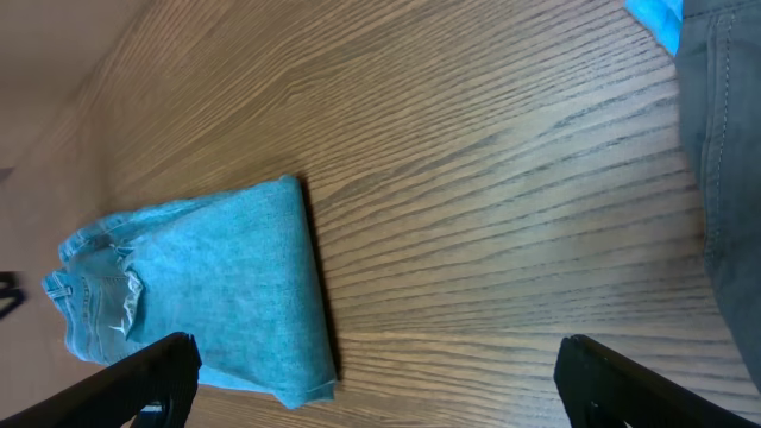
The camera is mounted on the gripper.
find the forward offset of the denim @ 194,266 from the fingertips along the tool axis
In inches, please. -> In the pointing direction, the distance still to close between the jaws and the denim @ 194,266 is 10.6 in.
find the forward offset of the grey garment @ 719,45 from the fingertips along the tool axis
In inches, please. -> In the pointing direction, the distance still to close between the jaws and the grey garment @ 719,45 is 3.2 in.
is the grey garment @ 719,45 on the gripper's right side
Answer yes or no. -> yes
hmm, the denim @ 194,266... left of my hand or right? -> Horizontally, the denim @ 194,266 is offset from the gripper to the left.
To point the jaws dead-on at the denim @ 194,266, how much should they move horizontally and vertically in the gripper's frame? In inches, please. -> The in-plane displacement from the gripper axis to the denim @ 194,266 amounts to 7.6 in to the left and 5.8 in down.
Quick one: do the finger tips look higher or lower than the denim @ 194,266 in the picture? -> The finger tips are lower in the picture.
